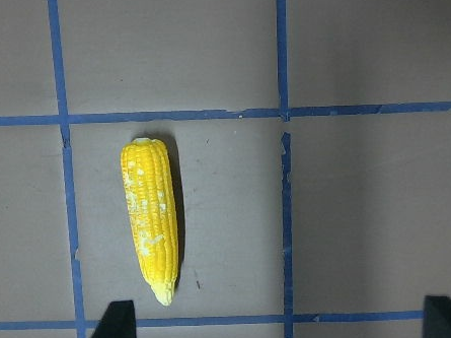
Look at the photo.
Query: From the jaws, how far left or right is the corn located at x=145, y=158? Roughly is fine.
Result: The side-to-side move that centers the gripper on the corn located at x=145, y=158 is 109 millimeters to the left.
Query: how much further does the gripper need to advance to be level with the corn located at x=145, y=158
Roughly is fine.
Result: In the gripper's forward direction, the gap from the tips to the corn located at x=145, y=158 measures 314 millimeters.
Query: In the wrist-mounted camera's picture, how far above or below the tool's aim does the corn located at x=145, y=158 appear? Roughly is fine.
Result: In gripper coordinates, the vertical delta from the gripper's pointing axis to the corn located at x=145, y=158 is 4 millimeters up.
